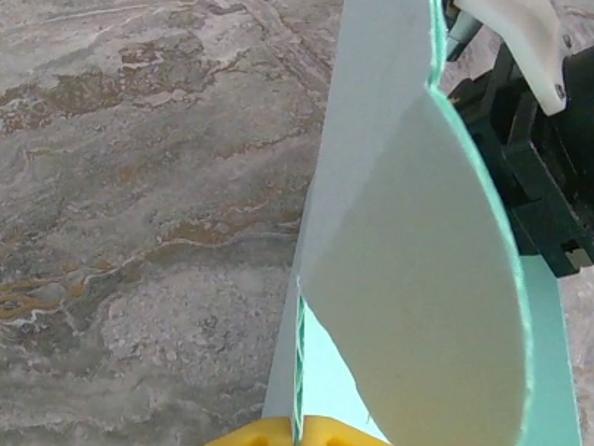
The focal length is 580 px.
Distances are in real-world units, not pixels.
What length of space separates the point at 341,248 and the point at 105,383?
16.0 cm

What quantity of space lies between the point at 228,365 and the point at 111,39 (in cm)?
18.9

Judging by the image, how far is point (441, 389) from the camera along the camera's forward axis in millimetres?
62

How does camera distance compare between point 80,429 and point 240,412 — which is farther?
point 240,412

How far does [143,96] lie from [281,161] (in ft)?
0.251

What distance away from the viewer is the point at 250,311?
0.238m

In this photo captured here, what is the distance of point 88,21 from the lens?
1.015 ft

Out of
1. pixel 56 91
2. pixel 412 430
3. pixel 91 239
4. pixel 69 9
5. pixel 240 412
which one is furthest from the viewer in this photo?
pixel 69 9

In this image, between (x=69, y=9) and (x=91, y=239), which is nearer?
(x=91, y=239)

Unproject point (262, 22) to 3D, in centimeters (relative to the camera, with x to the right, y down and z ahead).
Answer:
(-2.1, -12.3, 35.7)

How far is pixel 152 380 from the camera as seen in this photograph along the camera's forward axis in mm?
208

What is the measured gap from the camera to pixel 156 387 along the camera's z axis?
0.207 metres

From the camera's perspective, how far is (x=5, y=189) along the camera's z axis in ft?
0.769

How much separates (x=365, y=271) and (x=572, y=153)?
168 millimetres

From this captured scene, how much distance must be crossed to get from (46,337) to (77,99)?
12.3 cm

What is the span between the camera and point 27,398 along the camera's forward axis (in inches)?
7.51

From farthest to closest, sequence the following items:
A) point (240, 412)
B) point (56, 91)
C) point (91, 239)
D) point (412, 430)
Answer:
point (56, 91)
point (91, 239)
point (240, 412)
point (412, 430)

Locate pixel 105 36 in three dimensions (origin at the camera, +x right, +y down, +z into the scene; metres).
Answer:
(-0.102, -0.099, 0.307)

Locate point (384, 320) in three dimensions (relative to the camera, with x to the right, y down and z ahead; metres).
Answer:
(0.010, 0.011, 0.067)

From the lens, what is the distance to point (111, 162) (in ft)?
0.850

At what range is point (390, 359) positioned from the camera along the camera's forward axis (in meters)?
0.068

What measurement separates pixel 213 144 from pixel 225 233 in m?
0.052
